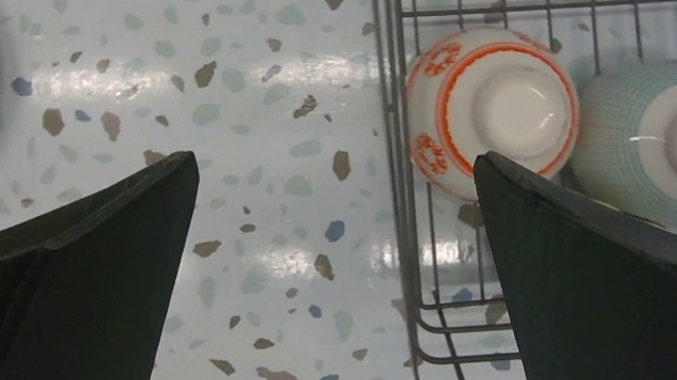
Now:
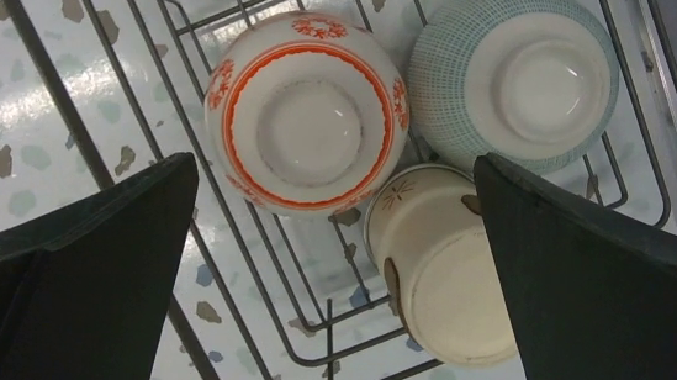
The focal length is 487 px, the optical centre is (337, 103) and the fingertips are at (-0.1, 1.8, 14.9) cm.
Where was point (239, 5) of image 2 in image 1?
[459, 10]
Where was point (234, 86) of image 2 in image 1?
[462, 62]
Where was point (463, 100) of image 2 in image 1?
[635, 134]
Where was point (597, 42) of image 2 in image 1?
out of view
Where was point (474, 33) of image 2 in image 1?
[657, 84]
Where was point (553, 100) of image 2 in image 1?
out of view
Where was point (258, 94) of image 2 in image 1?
[481, 72]
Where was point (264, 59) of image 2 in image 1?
[492, 48]
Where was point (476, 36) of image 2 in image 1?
[659, 86]
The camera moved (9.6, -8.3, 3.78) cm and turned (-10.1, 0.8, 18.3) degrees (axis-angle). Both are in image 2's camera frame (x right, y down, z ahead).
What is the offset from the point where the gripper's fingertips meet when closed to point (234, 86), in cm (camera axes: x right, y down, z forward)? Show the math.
In image 1: (462, 62)
Lens distortion: small
With the camera's turn undone = (462, 62) rotated by (10.1, -0.8, -18.3) degrees = (426, -63)
Parallax in x = 426 - 234 = 192 px
Pixels from centre = 426 - 337 = 89 px
Depth = (focal length * move right - pixels from centre * move ahead) / parallax = (487 * 9.6 - 89 * 3.78) / 192 = (4675.2 - 336.42) / 192 = 4338.78 / 192 = 22.6 cm
Right of the camera = (x - centre x) * depth / focal length = (234 - 337) * 22.6 / 487 = -4.8 cm
Down from the camera = (y - centre y) * depth / focal length = (86 - 103) * 22.6 / 487 = -0.8 cm
Offset = (right, down, depth) - fingertips = (-4.8, -0.8, 22.6) - (-0.1, 1.8, 14.9) = (-4.7, -2.6, 7.7) cm
Between the fingers? no
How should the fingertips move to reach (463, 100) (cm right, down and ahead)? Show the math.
In image 1: (635, 134)
Lens distortion: small
With the camera's turn undone = (635, 134) rotated by (10.1, -0.8, -18.3) degrees = (613, -46)
Parallax in x = 613 - 463 = 150 px
Pixels from centre = 613 - 337 = 276 px
Depth = (focal length * move right - pixels from centre * move ahead) / parallax = (487 * 9.6 - 276 * 3.78) / 150 = (4675.2 - 1043.28) / 150 = 3631.92 / 150 = 24.2 cm
Right of the camera = (x - centre x) * depth / focal length = (463 - 337) * 24.2 / 487 = 6.3 cm
Down from the camera = (y - centre y) * depth / focal length = (100 - 103) * 24.2 / 487 = -0.1 cm
Offset = (right, down, depth) - fingertips = (6.3, -0.1, 24.2) - (-0.1, 1.8, 14.9) = (6.4, -1.9, 9.3) cm
Between the fingers? no
